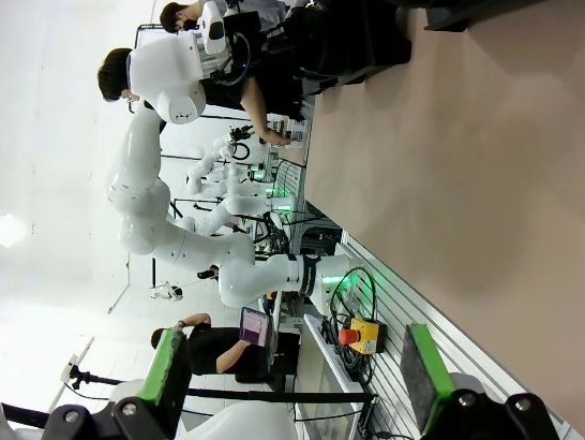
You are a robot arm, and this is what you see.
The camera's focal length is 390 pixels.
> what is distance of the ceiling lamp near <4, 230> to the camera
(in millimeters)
Close to 3968 mm.
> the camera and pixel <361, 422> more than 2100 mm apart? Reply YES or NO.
NO
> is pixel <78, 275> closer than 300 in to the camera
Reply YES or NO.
YES
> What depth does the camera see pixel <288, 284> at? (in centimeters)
Approximately 113.1 cm.
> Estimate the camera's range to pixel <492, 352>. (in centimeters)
The depth is 33.8 cm.
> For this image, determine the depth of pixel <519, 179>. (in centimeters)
The camera is 33.2 cm from pixel <519, 179>.
